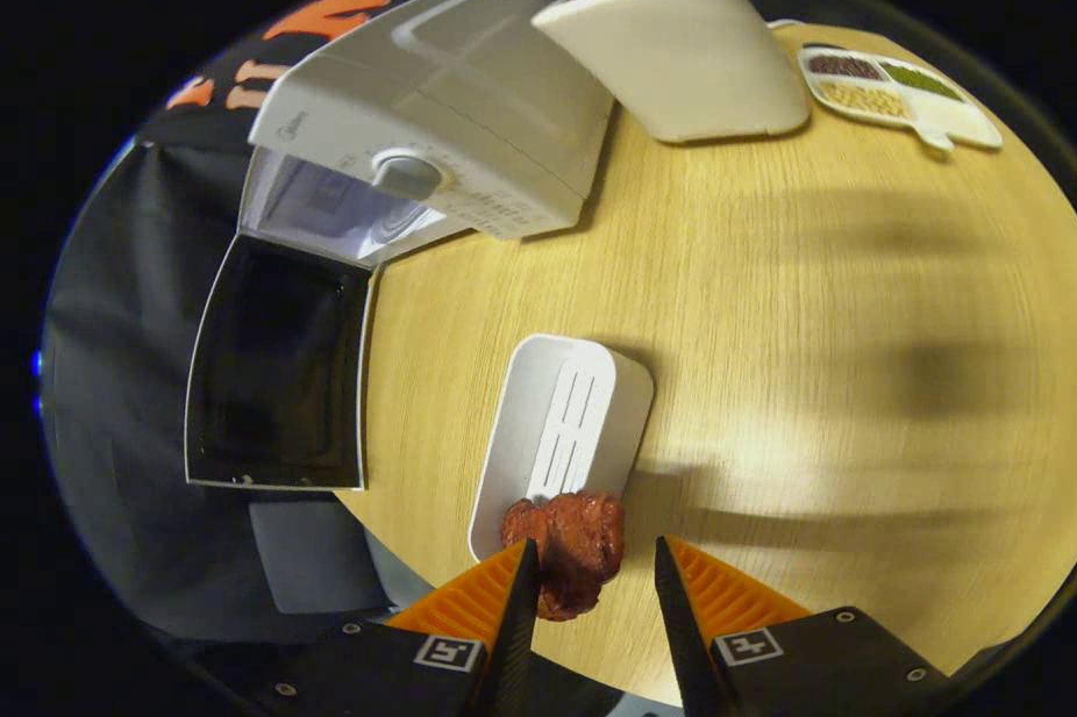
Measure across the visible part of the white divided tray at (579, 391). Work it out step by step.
Actual size ≈ 8.6 cm
Edge pixels: (491, 440), (627, 474)
Size in the image = √((627 − 491)² + (474 − 440)²) = 140 px
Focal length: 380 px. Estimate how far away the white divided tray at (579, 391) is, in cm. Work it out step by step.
Depth = focal length × actual size / size in the image = 380 × 8.6 / 140 = 23.3 cm
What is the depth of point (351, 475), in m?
0.389
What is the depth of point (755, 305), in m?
0.205
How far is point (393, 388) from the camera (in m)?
0.413
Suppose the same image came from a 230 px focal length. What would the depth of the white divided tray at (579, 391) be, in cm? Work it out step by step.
Depth = focal length × actual size / size in the image = 230 × 8.6 / 140 = 14.1 cm
